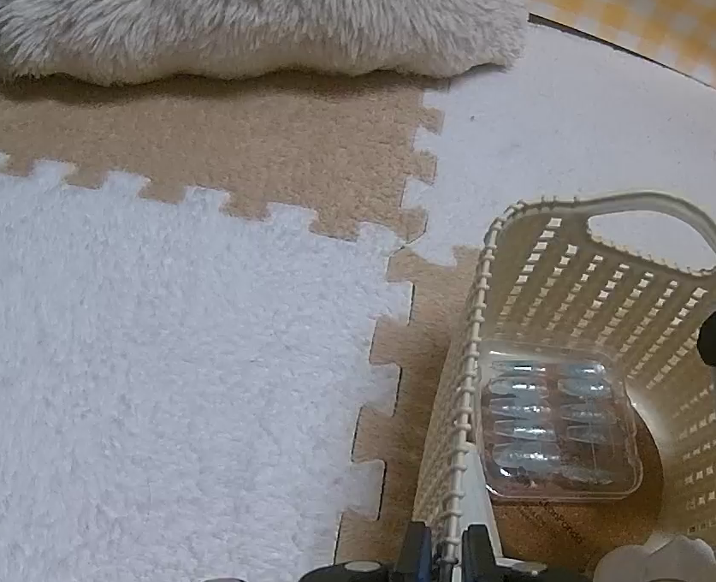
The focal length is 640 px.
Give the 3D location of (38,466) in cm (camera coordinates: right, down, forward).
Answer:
(-13.2, 6.5, 23.1)

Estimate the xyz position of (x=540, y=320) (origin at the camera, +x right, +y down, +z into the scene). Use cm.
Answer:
(7.9, 1.2, 27.3)

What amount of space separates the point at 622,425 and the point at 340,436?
12.1cm

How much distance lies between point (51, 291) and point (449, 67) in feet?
0.887

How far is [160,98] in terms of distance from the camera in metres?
0.365

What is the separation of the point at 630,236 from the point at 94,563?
0.331 m

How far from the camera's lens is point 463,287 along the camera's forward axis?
1.032 ft

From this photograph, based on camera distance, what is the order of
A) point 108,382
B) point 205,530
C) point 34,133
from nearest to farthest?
point 205,530 → point 108,382 → point 34,133

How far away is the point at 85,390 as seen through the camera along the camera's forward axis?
0.253 meters

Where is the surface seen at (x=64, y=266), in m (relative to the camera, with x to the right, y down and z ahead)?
(-0.142, -0.016, 0.288)

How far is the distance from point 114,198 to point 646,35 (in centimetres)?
43.9

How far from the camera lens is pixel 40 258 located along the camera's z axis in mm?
288

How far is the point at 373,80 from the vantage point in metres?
0.403

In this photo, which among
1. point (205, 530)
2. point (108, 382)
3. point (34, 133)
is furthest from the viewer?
point (34, 133)

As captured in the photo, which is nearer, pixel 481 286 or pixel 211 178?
pixel 481 286

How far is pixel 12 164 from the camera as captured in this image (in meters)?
0.321

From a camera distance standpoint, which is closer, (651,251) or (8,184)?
(8,184)

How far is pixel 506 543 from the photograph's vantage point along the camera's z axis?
0.752ft

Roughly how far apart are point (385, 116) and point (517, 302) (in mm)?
170

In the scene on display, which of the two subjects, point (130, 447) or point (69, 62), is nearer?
point (130, 447)

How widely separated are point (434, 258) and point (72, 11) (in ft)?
0.798

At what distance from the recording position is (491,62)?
1.387 feet

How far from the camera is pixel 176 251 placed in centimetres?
30.1
